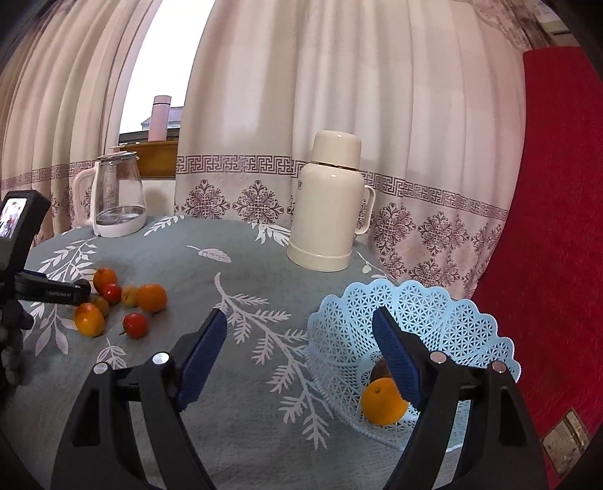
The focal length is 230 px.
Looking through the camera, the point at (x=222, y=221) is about 57.0 centimetres away.
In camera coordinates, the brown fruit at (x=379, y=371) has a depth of 17.4 centimetres.
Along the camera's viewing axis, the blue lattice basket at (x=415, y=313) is 25.7 centimetres out.
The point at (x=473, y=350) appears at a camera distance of 18.6 centimetres.
